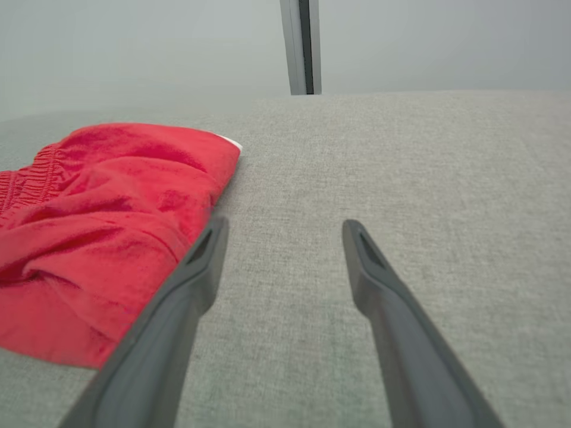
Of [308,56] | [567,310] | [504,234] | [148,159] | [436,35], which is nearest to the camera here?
[567,310]

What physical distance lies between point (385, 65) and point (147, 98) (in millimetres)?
561

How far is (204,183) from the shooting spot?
18.5 cm

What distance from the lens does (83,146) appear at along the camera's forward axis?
202 millimetres

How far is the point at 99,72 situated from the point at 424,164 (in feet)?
2.645

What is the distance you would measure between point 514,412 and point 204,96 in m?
0.740

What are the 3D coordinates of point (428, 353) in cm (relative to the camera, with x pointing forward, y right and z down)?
(6.3, 3.1, 3.0)

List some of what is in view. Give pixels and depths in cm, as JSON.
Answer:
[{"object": "garment", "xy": [87, 232], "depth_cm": 14.3}]

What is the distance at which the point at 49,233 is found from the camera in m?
0.146

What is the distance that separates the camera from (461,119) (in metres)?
0.257

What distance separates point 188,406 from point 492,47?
27.49 inches

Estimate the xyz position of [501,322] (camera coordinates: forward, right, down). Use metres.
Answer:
(0.126, 0.096, 0.048)

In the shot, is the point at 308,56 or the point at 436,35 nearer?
the point at 436,35

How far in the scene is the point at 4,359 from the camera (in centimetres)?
14.7

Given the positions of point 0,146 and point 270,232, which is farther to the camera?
point 0,146

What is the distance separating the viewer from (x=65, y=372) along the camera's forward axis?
0.139 m

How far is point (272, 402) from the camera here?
0.118 meters

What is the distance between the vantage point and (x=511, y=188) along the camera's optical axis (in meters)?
0.183
